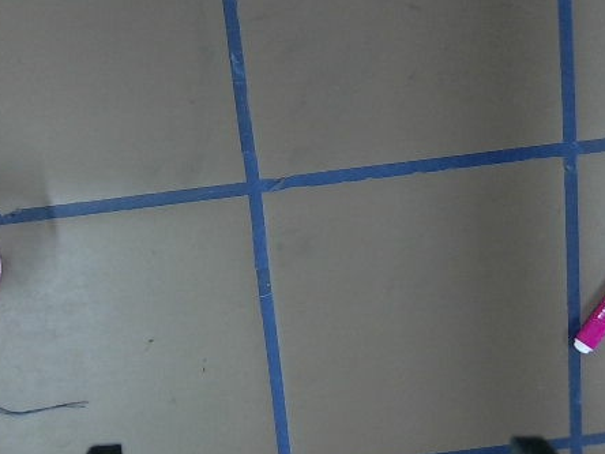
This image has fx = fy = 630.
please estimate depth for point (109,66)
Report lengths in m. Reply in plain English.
Looking through the camera, point (109,66) is about 0.448 m away.
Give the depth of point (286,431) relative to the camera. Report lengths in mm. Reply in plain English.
The z-distance from the camera to point (286,431) is 511 mm.
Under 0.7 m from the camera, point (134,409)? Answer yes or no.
yes
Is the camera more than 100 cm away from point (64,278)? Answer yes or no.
no
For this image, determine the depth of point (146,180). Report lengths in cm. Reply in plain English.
The z-distance from the camera to point (146,180) is 46.5 cm.
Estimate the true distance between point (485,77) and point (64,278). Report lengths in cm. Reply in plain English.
Measured point to point, point (485,77) and point (64,278) are 35.0 cm apart.
